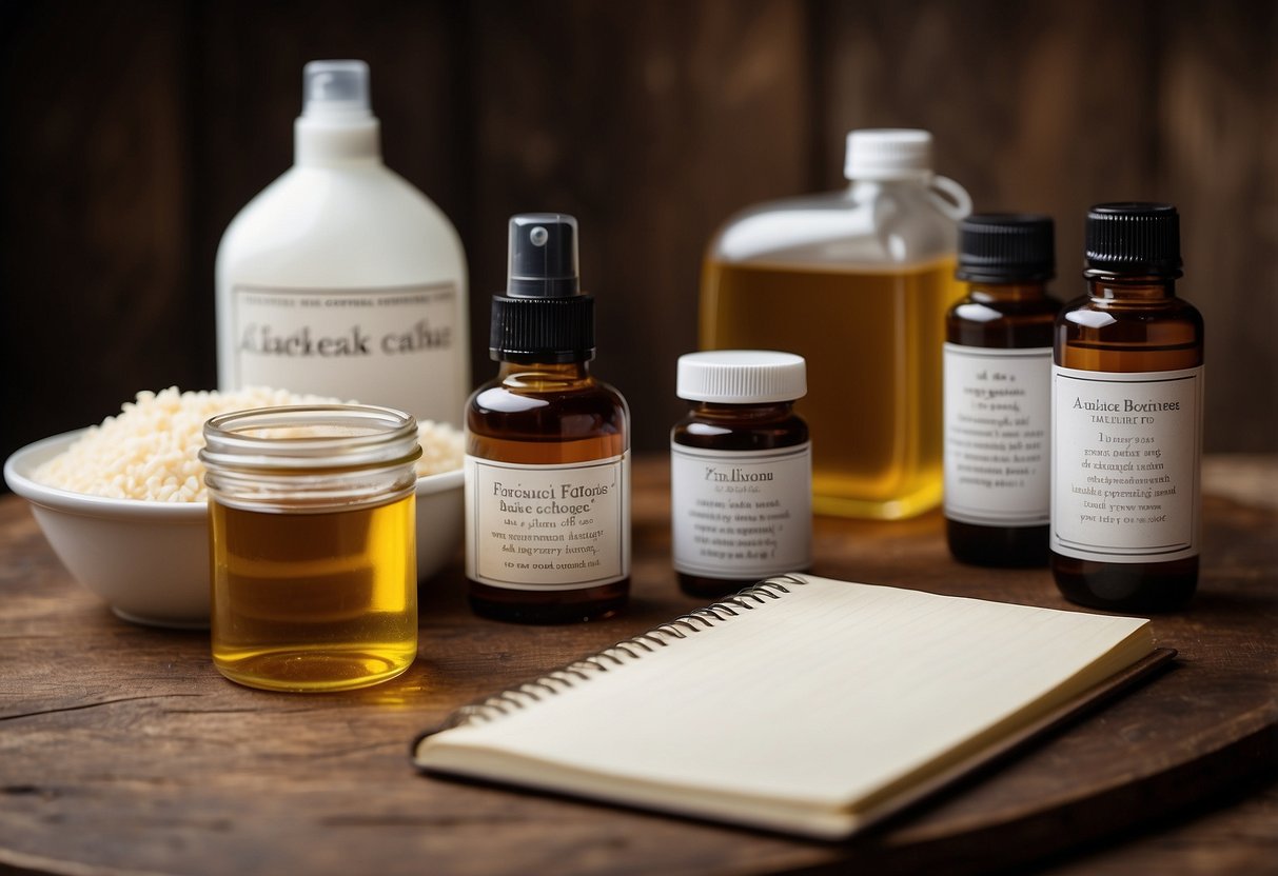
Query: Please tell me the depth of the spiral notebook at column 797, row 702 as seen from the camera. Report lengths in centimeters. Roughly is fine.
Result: Around 53 centimeters
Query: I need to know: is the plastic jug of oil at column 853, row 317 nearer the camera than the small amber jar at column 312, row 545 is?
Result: No
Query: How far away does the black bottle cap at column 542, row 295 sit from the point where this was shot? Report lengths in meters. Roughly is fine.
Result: Around 0.62 meters
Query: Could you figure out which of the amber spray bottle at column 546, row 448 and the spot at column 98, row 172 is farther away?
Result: The spot at column 98, row 172
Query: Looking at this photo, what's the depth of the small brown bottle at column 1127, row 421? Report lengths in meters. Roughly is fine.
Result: Around 0.61 meters
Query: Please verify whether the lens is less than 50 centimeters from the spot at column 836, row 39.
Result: No
